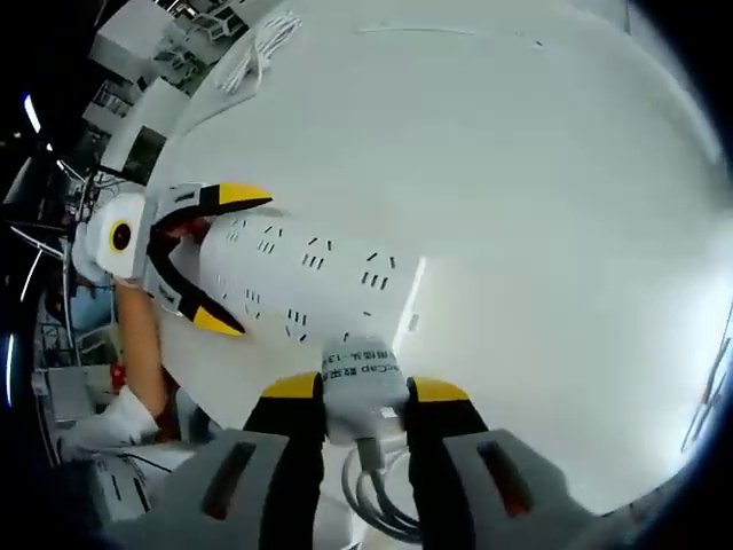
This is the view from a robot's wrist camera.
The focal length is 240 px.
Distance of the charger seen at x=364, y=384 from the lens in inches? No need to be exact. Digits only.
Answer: 3
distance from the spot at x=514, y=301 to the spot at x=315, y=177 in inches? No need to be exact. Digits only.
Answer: 7
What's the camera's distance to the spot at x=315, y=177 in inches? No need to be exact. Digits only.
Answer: 8
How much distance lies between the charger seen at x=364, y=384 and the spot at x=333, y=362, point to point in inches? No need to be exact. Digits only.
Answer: 1
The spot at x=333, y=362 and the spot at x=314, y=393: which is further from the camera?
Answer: spot at x=333, y=362
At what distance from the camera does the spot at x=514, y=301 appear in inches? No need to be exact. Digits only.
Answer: 6
